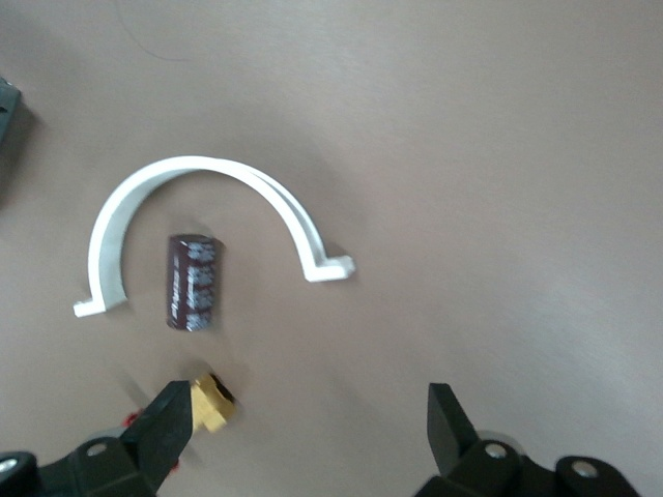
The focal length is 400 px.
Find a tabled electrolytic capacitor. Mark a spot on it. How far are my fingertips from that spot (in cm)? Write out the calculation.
Where the fingertips would meet: at (309, 404), depth ≈ 16.4 cm
Tabled electrolytic capacitor: at (193, 281), depth ≈ 25.9 cm
Forward = object depth - fingertip depth = 25.9 - 16.4 = 9.5 cm
Right of the fingertips ≈ -8.1 cm
Down from the fingertips ≈ -4.4 cm
Total distance = √(forward² + right² + down²) = √(9.5² + (-8.1)² + (-4.4)²) = 13.2 cm
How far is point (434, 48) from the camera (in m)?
0.235
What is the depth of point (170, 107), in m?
0.266
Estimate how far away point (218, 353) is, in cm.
29.7
